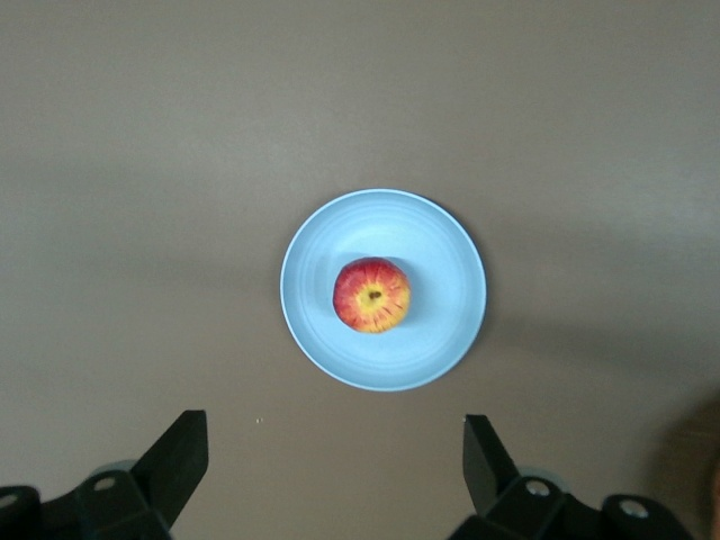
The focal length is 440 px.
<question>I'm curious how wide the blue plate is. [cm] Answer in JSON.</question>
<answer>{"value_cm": 20}</answer>
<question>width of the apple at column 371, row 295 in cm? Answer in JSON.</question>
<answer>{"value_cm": 7}</answer>
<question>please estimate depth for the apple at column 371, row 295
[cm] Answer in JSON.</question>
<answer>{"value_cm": 38}</answer>
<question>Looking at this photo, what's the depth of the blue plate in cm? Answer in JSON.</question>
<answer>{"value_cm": 42}</answer>
